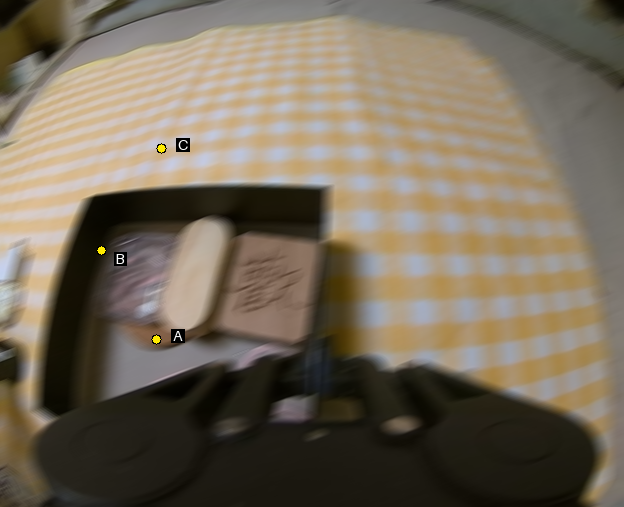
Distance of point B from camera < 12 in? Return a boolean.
true

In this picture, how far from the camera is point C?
11 in

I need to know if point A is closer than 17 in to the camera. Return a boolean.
true

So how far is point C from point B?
6 in

